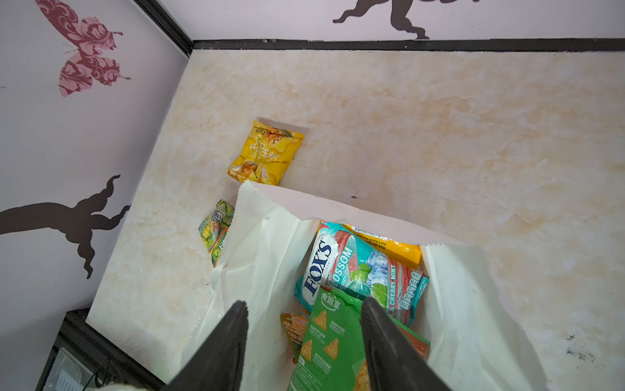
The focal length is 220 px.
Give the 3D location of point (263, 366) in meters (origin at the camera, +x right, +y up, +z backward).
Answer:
(-0.046, -0.192, -0.248)

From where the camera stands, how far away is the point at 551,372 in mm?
272

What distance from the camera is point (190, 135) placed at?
55.3cm

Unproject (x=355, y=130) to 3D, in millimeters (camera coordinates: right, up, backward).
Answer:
(100, 99, -425)

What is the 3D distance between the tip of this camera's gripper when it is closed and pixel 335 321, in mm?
207

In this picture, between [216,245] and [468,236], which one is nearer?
[468,236]

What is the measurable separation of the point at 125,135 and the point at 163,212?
236mm

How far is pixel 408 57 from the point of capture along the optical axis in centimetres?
43.0

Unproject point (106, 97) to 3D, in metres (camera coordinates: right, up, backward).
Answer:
(-0.473, 0.197, -0.525)

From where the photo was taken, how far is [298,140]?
16.71 inches

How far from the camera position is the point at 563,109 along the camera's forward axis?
0.334 metres

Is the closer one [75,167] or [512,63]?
[512,63]

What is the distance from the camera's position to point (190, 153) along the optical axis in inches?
21.18

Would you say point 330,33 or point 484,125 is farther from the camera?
point 330,33

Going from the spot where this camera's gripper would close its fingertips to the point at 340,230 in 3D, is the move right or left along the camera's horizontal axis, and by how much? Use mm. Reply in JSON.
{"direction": "right", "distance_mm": 50}

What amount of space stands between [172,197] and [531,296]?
0.666 meters

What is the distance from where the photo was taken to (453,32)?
42.3 cm

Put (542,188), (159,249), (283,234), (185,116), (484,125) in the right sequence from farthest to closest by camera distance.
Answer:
(185,116) → (159,249) → (484,125) → (542,188) → (283,234)

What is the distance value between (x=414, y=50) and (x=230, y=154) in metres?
0.439

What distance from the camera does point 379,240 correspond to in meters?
0.291

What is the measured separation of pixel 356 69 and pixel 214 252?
0.448 m

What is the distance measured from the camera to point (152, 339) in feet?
1.465

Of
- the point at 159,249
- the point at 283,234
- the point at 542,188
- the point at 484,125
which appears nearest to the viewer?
the point at 283,234

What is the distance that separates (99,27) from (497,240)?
86.0cm

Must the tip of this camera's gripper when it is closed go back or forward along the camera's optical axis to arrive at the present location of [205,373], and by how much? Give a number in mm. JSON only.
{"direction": "back", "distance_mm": 35}

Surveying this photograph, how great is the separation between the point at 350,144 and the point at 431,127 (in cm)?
14.2

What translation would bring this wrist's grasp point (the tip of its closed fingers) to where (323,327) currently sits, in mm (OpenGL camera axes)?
(26, -114, -176)
